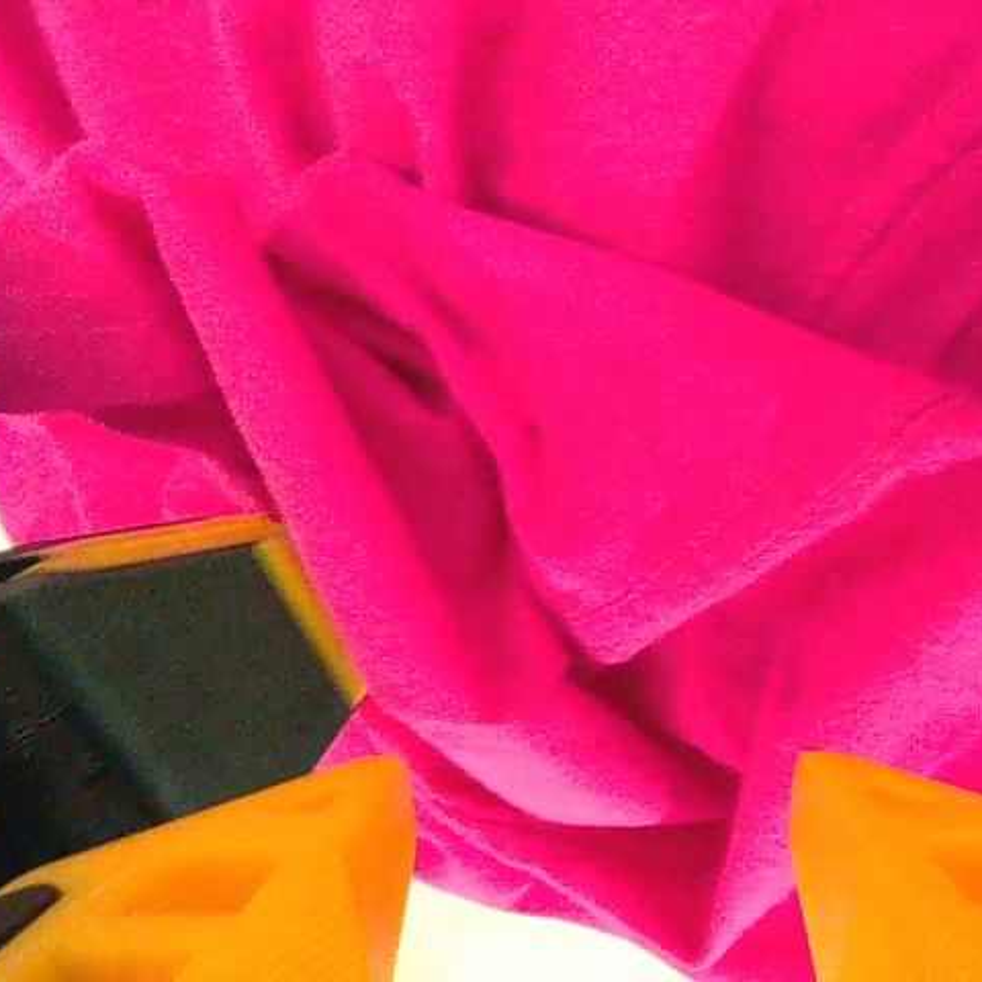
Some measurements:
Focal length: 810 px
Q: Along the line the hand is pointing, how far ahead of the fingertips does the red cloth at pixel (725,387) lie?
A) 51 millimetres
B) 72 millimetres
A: A
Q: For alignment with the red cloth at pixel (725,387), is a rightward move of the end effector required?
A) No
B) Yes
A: B
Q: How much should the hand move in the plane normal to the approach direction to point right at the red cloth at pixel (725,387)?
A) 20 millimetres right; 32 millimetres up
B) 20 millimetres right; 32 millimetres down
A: A
